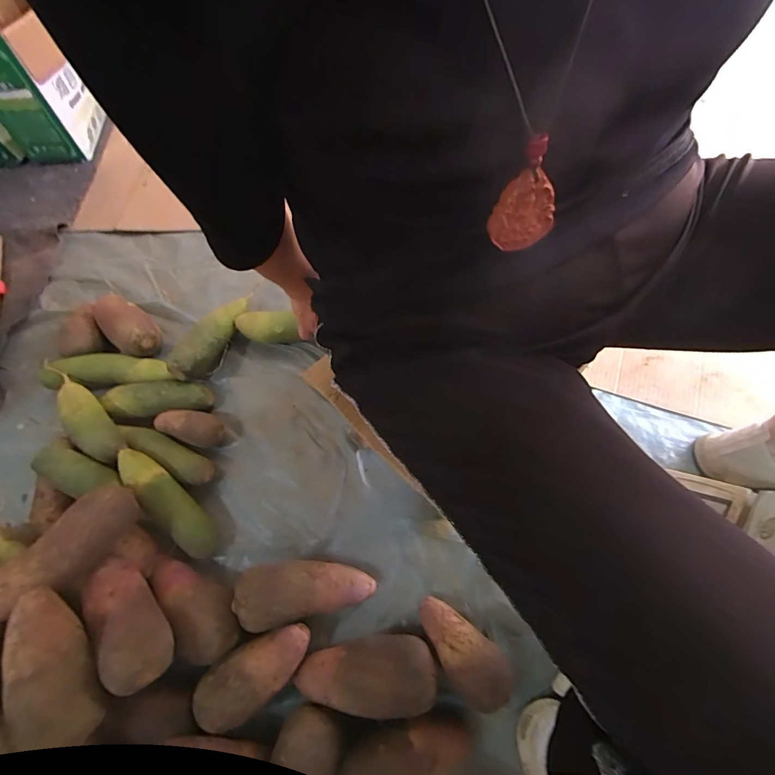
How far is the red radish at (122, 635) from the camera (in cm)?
44.5
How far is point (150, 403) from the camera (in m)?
0.621
